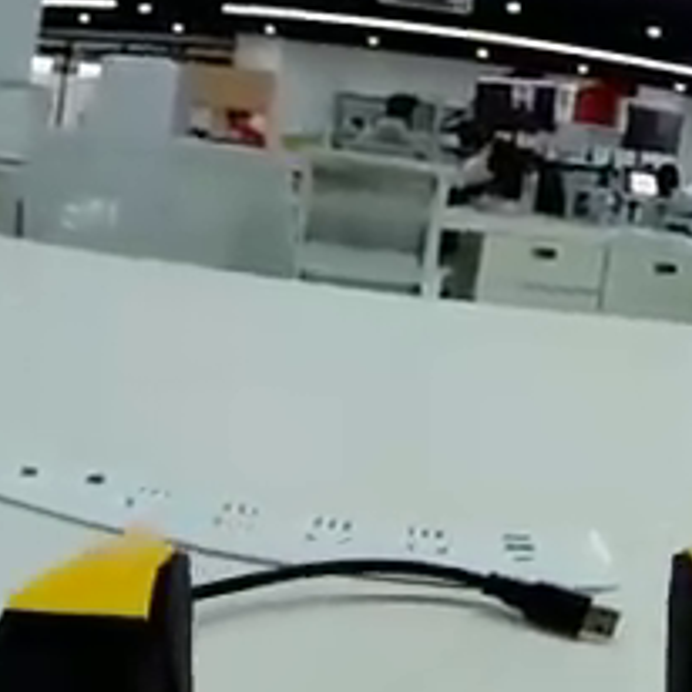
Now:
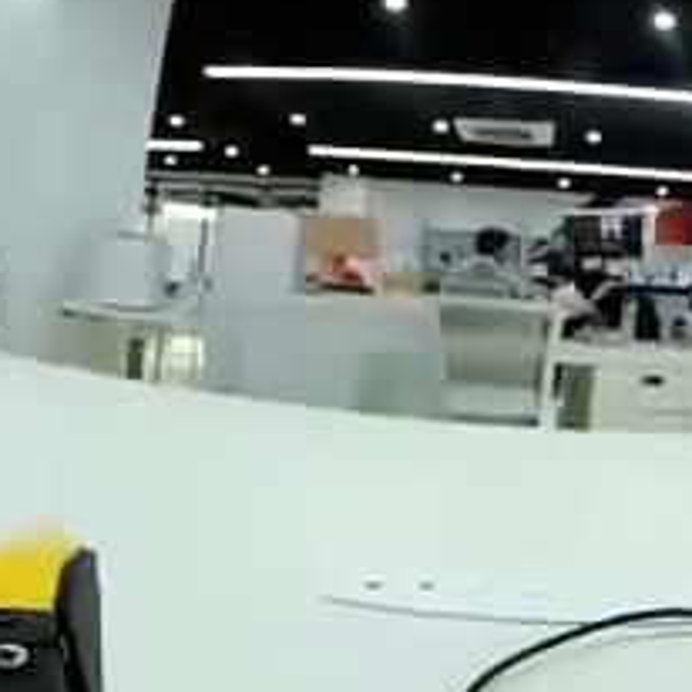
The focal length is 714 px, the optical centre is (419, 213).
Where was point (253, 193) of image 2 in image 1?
[168, 52]
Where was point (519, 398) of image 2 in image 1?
[400, 263]
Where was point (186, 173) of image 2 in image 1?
[100, 31]
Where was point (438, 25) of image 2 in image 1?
out of view
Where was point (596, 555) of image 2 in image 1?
[362, 459]
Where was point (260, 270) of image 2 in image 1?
[136, 118]
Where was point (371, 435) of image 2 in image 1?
[177, 288]
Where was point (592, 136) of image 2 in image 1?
[513, 6]
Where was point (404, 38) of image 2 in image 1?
out of view
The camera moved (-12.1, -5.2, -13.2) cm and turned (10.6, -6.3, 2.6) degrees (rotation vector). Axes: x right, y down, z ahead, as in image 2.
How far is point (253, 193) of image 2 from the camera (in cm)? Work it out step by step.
Same point in image 1: (168, 52)
Lens distortion: too large to triangulate
Estimated depth ≈ 554.6 cm
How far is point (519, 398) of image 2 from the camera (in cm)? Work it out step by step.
Same point in image 1: (400, 263)
Lens distortion: small
With the camera's turn undone = (400, 263) rotated by (-10.6, 6.3, -2.6) degrees = (485, 399)
Parallax in x = 485 − 519 = -34 px
Pixels from centre = 485 − 419 = 66 px
Depth = (focal length × move right − pixels from centre × move ahead) / parallax = (714 × (-12.1) − 66 × (-13.2)) / (-34) = (-8639.4 − (-871.2)) / (-34) = -7768.2 / (-34) = 228.5 cm
